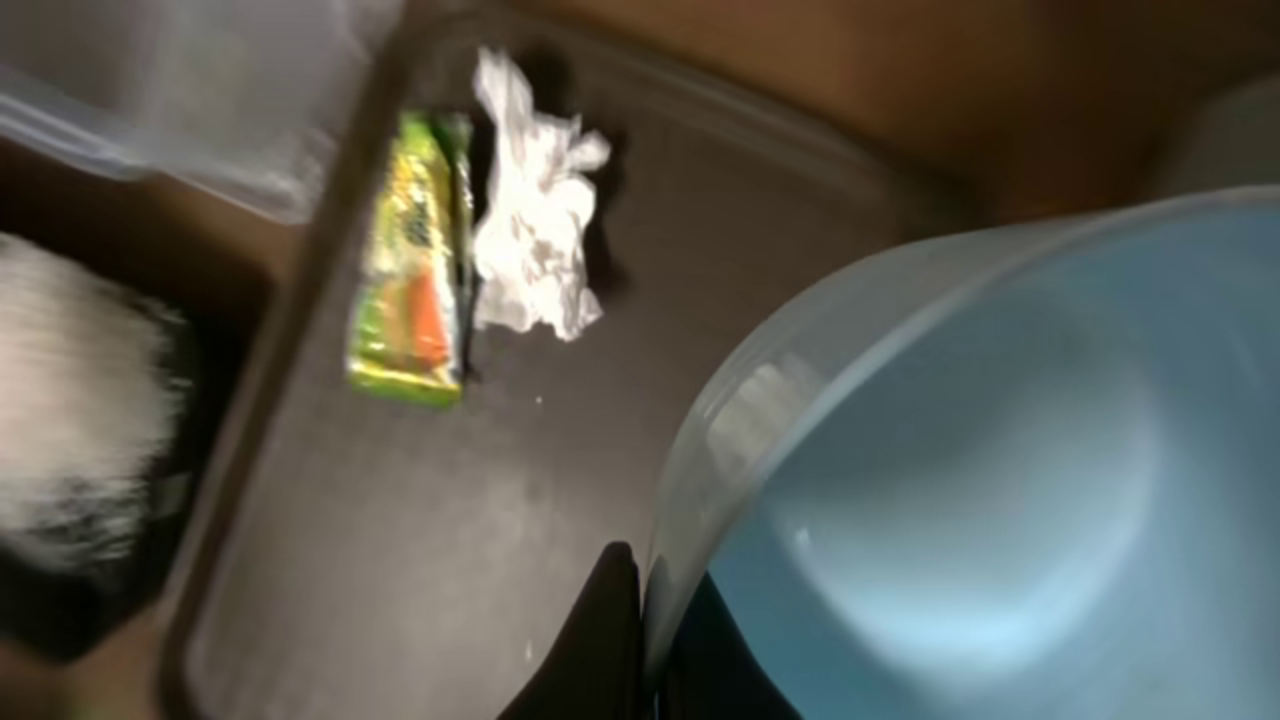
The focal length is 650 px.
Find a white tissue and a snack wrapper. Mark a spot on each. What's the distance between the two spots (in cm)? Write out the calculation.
White tissue: at (531, 269), depth ≈ 28.2 cm
Snack wrapper: at (411, 309), depth ≈ 30.8 cm
Offset in the image plane ≈ 6.3 cm
Depth offset = 30.8 - 28.2 = 2.6 cm
Straight-line distance = √(offset in the image plane² + depth offset²) = √(6.3² + 2.6²) = 6.8 cm
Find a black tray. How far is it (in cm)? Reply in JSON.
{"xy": [411, 523], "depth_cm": 32.5}
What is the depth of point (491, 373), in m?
0.316
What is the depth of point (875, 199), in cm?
29.1
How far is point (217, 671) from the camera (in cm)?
34.4
